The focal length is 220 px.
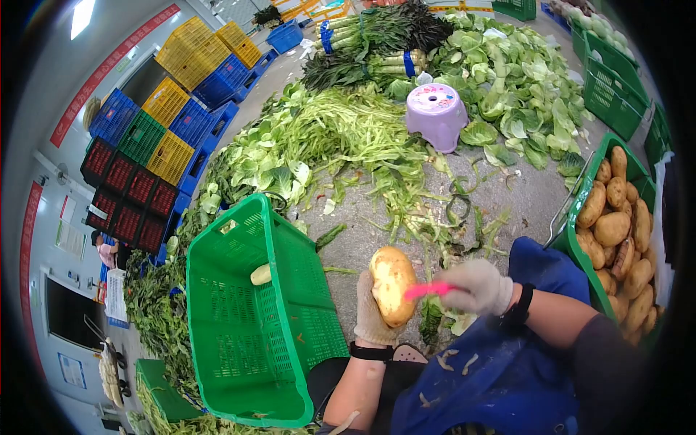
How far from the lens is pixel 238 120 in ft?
6.698

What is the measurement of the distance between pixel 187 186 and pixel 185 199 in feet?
0.456

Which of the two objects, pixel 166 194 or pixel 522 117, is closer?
pixel 522 117

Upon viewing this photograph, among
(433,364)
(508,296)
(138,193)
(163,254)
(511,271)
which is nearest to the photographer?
(508,296)

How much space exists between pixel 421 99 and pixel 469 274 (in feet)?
2.556

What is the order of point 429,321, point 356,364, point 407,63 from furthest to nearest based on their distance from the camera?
point 407,63, point 429,321, point 356,364

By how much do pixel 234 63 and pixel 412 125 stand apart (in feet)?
8.364

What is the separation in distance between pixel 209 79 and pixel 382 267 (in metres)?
2.885

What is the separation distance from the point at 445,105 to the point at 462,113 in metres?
0.107

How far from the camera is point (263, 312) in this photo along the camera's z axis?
0.921 metres

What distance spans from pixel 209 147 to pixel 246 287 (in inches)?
67.55

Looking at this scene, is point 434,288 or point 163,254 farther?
point 163,254

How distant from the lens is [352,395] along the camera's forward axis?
0.263m

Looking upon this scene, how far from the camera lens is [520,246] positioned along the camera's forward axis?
457 mm

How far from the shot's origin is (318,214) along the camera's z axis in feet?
3.339

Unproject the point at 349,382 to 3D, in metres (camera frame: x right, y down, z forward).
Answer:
(0.014, 0.271, 0.282)

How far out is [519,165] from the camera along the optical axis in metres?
0.675

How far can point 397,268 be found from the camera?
1.039 feet

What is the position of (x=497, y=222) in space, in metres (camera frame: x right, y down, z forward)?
(0.562, 0.035, 0.654)

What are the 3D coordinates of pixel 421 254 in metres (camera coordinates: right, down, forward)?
(0.282, 0.144, 0.739)

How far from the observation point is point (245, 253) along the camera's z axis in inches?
37.11

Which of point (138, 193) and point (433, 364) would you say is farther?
point (138, 193)

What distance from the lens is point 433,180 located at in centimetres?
83.4
